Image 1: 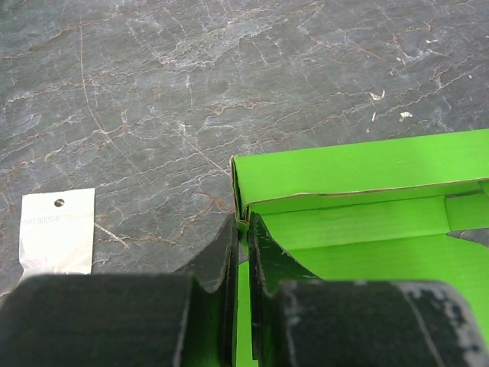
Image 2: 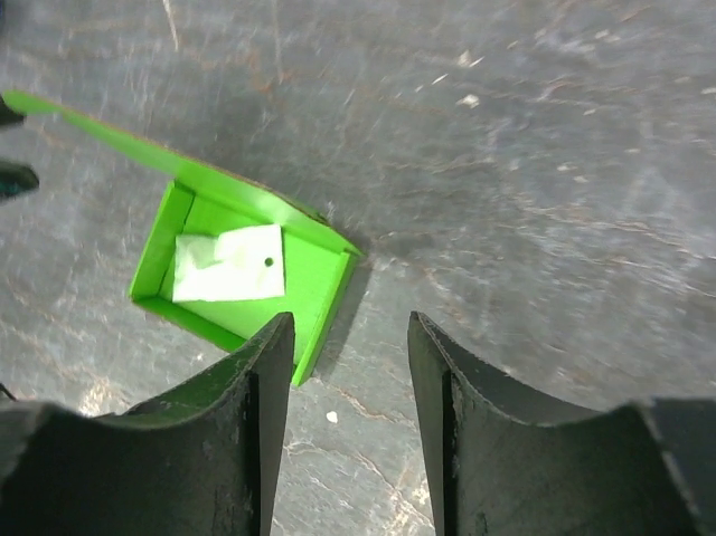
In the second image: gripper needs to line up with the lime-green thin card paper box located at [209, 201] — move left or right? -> left
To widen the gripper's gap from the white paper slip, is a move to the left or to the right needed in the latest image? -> right
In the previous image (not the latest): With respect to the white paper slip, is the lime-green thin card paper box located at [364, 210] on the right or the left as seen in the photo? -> right
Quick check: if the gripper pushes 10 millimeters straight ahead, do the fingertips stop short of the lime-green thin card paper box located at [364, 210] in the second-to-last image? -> yep
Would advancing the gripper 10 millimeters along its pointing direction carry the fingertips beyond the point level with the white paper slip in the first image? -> nope
